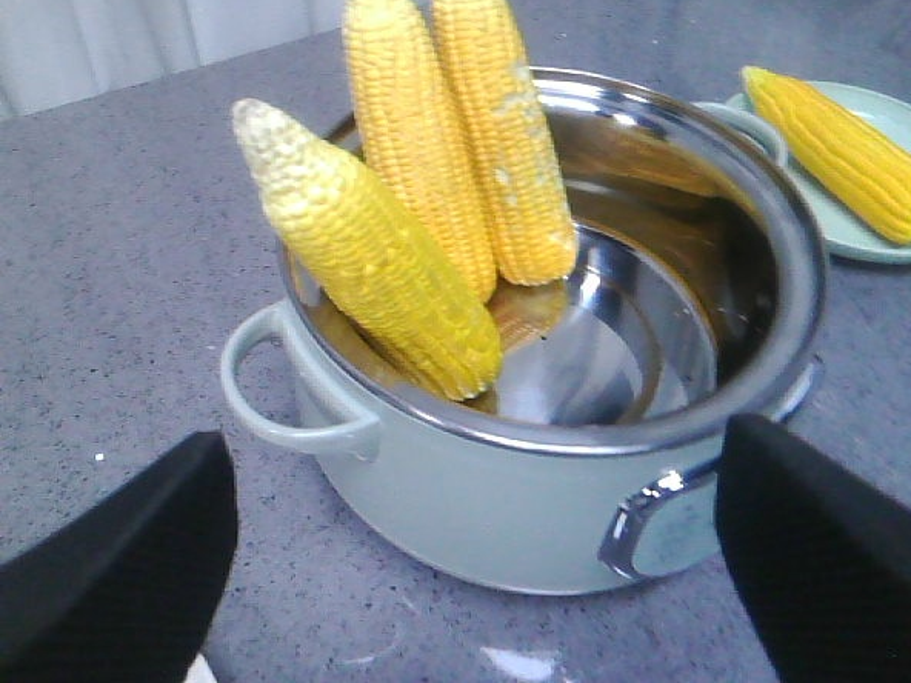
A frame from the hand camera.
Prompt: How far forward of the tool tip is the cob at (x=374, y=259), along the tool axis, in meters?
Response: 0.158 meters

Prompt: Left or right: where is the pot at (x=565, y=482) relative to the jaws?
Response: right

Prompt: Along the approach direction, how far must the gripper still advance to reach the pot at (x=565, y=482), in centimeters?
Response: 12.3 centimeters

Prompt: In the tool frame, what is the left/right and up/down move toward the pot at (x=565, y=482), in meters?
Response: right 0.033 meters, down 0.092 meters

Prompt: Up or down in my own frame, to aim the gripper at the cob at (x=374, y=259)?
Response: down

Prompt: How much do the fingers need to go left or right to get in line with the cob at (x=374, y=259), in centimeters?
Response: left 3.4 centimeters

